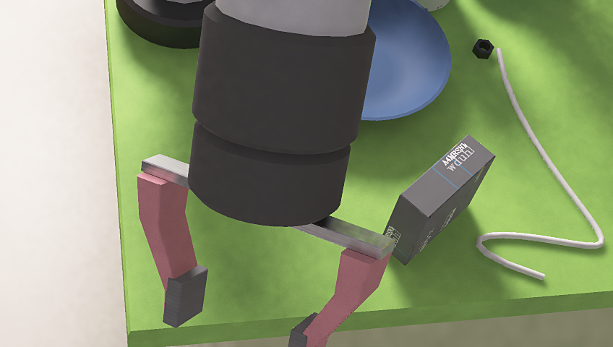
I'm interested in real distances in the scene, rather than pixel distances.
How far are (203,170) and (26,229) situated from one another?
1.066 meters

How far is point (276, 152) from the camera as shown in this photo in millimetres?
409

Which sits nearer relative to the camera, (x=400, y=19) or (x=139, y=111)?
(x=139, y=111)

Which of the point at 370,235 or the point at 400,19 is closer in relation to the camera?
the point at 370,235

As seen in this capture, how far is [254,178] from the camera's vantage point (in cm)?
41.0

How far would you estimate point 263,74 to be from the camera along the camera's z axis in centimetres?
39.2

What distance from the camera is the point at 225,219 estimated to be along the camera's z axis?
2.450 feet

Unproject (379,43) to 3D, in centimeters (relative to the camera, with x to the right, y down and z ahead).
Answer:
(6.4, -11.6, 86.7)

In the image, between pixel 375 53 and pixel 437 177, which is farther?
pixel 375 53

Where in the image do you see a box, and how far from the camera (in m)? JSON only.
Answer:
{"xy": [437, 198], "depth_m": 0.701}

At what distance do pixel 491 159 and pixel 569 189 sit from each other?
0.114m

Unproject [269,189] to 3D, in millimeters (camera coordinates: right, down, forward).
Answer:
(-15, 7, 411)

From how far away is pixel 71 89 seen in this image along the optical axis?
157.2 centimetres

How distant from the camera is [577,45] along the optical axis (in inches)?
35.82

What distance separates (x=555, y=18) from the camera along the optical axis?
0.925 m

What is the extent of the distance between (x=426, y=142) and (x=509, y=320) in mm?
717

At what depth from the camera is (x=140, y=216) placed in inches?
18.62

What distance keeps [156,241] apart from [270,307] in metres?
0.251
